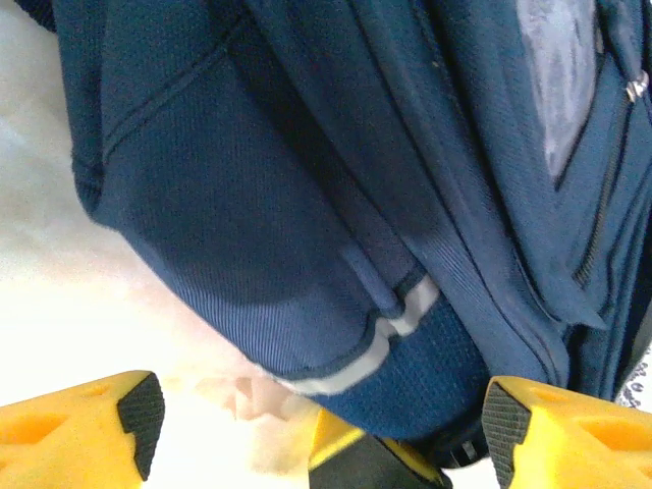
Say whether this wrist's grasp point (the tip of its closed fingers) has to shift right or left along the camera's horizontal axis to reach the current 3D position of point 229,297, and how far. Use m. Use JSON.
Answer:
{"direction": "left", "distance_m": 0.023}

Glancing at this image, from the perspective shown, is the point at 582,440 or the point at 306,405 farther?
the point at 306,405

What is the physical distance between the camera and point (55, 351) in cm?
12.8

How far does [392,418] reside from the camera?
0.469 ft

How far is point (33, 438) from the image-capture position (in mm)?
73

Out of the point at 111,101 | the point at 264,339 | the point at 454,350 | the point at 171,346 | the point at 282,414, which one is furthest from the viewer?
the point at 282,414

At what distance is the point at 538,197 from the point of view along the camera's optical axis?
11.2cm

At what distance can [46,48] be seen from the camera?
0.116 metres

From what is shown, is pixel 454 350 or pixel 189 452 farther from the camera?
pixel 189 452

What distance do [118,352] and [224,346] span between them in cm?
4.5

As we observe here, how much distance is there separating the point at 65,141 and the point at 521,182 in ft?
0.443

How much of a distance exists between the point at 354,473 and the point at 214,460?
63 millimetres

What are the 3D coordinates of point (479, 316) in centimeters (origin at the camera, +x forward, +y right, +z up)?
(12.7, 5.1, -2.2)

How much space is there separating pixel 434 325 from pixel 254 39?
9.9cm

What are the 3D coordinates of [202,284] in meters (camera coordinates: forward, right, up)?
(0.099, -0.029, -0.009)

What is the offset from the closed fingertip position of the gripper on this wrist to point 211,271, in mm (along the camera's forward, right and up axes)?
(4, -27, 28)

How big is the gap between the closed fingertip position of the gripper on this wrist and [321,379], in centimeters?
3.0

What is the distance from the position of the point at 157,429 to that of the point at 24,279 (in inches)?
2.59

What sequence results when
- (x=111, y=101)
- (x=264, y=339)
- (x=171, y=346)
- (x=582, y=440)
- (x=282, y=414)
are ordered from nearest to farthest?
(x=582, y=440)
(x=111, y=101)
(x=264, y=339)
(x=171, y=346)
(x=282, y=414)

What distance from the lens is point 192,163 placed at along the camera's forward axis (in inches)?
3.61

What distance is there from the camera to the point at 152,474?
0.515 feet

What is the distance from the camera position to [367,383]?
131 millimetres

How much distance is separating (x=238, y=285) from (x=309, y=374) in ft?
0.129

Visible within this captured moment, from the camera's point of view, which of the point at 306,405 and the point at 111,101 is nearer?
the point at 111,101

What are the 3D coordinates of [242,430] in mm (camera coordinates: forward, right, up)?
(188, -36, -86)

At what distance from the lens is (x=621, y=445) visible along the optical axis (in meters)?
0.071

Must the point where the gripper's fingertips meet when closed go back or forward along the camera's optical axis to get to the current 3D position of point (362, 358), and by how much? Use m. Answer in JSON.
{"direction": "forward", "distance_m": 0.030}
